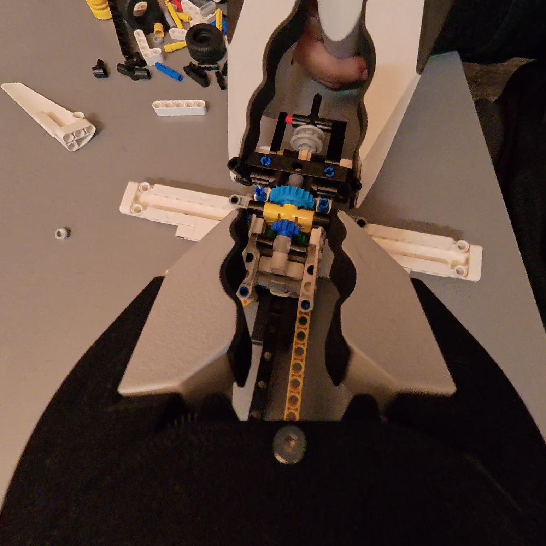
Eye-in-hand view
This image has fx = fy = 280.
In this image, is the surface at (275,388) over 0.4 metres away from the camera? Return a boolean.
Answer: false
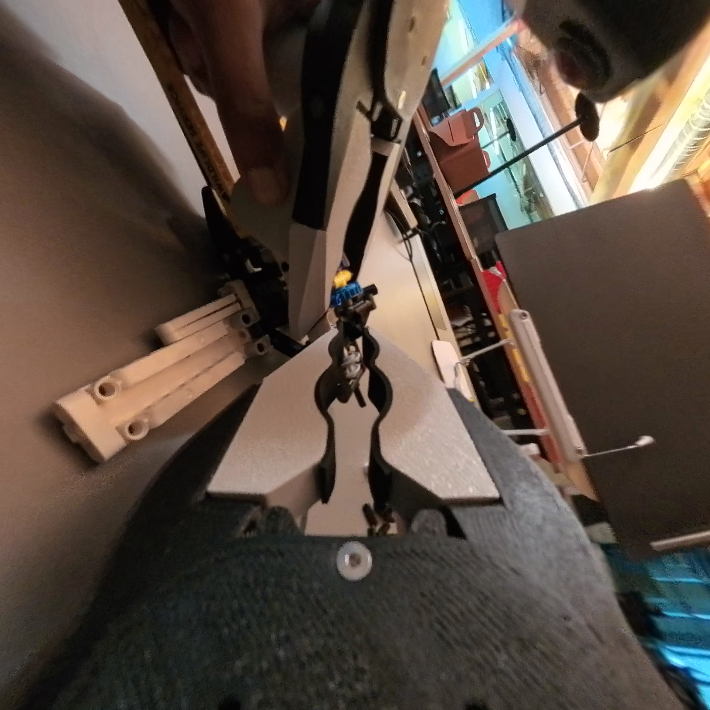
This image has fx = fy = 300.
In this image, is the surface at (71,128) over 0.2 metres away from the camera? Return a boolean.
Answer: false
